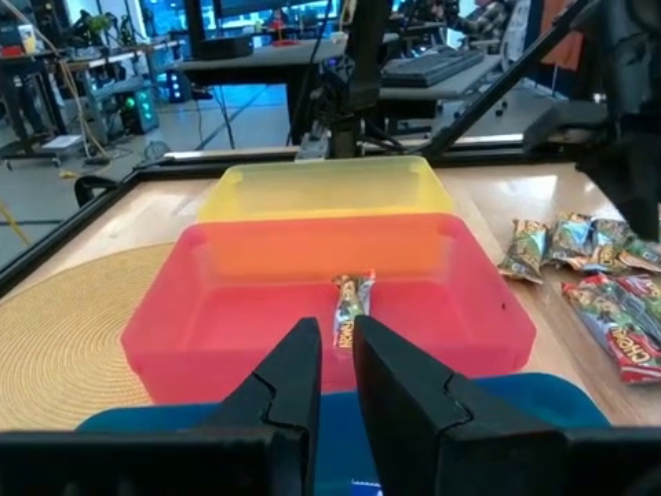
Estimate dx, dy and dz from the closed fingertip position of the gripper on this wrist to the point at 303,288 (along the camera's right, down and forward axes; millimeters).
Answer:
(-28, 20, 330)

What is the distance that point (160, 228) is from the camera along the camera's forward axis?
0.602 metres

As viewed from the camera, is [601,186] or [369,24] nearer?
[601,186]

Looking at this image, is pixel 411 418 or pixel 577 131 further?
pixel 577 131

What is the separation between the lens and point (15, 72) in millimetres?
3520

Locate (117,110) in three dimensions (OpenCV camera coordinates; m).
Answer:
(-2.111, -1.358, 4.244)

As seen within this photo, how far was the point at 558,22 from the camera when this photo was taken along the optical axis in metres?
0.664

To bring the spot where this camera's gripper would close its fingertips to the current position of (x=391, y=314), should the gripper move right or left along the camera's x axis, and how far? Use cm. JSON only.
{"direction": "right", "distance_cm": 5.3}

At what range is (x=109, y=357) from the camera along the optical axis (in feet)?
1.186

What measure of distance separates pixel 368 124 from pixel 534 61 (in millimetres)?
266

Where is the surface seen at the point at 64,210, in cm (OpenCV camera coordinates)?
(-188.2, -26.8, 298.3)

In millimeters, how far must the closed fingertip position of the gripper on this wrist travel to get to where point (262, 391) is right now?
43

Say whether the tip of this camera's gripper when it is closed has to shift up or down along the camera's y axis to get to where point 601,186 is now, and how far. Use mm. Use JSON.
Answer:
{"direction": "up", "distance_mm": 68}

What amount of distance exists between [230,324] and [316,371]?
333 mm

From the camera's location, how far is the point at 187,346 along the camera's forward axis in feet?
1.218

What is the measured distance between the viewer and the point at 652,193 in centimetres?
33.4

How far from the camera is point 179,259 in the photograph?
0.392m

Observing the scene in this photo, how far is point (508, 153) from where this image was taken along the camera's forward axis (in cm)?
76.3

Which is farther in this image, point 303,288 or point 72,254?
point 72,254

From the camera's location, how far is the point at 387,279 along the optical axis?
1.479 ft

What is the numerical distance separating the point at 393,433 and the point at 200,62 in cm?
139.6

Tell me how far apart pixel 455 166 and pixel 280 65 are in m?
0.652

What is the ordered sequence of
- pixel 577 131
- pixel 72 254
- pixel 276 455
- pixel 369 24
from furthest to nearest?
pixel 369 24, pixel 72 254, pixel 577 131, pixel 276 455

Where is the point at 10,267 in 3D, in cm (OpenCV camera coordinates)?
(-38.0, 2.4, 49.4)

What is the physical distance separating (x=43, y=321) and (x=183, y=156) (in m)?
0.515

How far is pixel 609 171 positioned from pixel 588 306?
0.355 feet

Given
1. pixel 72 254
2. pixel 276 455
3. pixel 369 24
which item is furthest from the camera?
pixel 369 24
